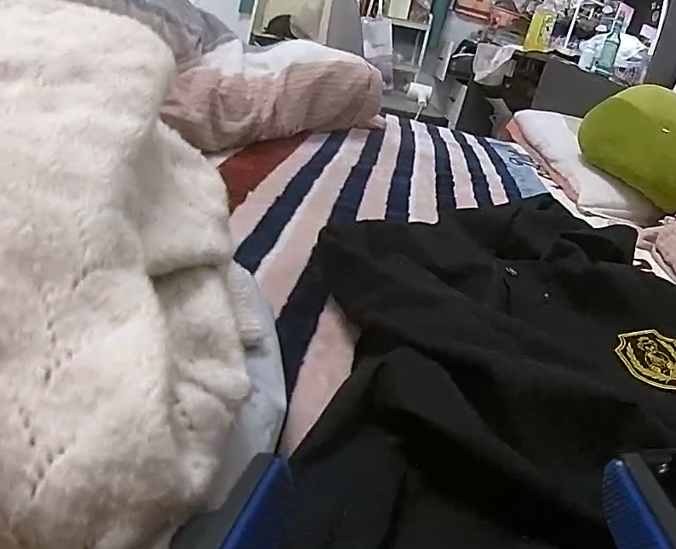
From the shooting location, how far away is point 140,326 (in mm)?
128

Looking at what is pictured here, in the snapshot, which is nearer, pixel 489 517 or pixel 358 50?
pixel 489 517

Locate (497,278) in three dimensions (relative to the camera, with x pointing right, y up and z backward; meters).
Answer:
(0.145, -0.003, -0.460)

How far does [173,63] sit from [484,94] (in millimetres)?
2581

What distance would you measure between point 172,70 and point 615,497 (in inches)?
9.65

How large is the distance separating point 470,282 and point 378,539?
0.278m

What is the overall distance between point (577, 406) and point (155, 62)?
0.300 meters

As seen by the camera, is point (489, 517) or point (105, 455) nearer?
point (105, 455)

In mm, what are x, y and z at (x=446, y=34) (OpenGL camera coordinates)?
(586, 1455, -2854)

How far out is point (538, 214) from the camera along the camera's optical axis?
571 mm

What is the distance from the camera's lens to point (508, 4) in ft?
8.849

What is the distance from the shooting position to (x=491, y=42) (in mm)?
2603

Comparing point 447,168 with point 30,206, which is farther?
point 447,168

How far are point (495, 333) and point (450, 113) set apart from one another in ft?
8.996

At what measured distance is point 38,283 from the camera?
11.5 cm

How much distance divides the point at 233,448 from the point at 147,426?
0.438ft

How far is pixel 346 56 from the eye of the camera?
3.260 ft

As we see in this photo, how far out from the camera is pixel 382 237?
1.544 feet

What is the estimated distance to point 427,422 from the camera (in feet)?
0.895

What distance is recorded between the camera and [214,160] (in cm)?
76.1

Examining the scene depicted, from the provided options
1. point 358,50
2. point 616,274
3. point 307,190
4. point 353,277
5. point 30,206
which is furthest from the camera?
point 358,50

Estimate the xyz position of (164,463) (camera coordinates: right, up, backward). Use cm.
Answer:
(-3.8, -3.8, -10.0)

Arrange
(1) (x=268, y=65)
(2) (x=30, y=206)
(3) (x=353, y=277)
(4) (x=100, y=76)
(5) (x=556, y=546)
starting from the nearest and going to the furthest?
(2) (x=30, y=206) < (4) (x=100, y=76) < (5) (x=556, y=546) < (3) (x=353, y=277) < (1) (x=268, y=65)
